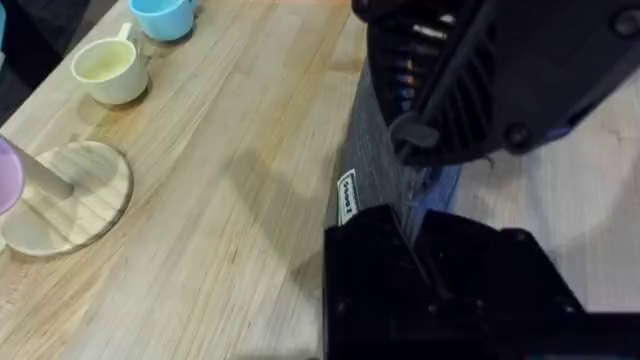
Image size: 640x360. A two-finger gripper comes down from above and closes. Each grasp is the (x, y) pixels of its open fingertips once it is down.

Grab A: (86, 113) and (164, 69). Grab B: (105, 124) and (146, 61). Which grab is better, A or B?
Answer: A

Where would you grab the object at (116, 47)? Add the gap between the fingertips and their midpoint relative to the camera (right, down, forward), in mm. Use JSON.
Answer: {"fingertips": [[80, 102], [161, 62]], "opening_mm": 81, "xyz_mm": [-184, -96, 344]}

